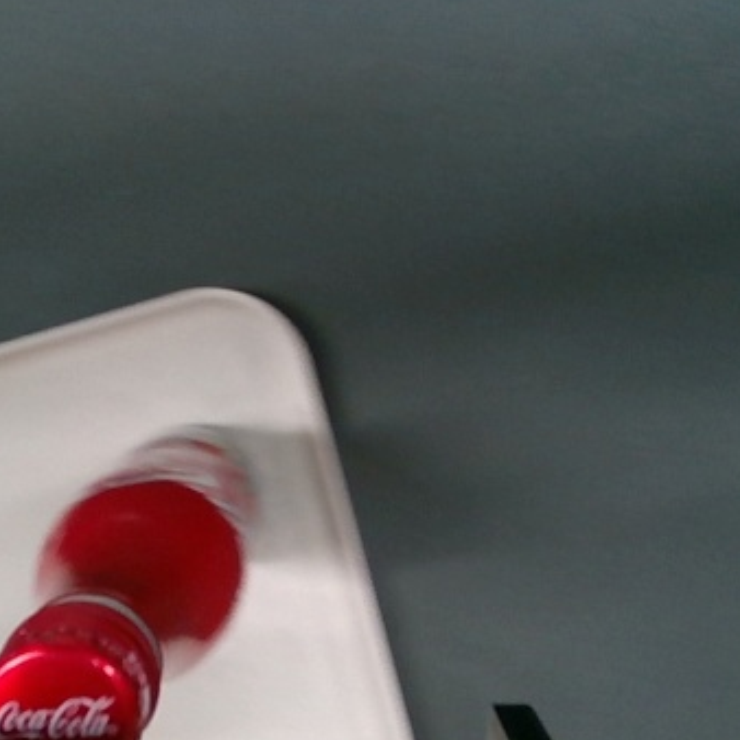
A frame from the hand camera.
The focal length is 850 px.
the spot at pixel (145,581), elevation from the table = 139 mm
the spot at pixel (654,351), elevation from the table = 0 mm
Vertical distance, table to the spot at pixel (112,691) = 183 mm
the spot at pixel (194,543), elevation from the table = 117 mm
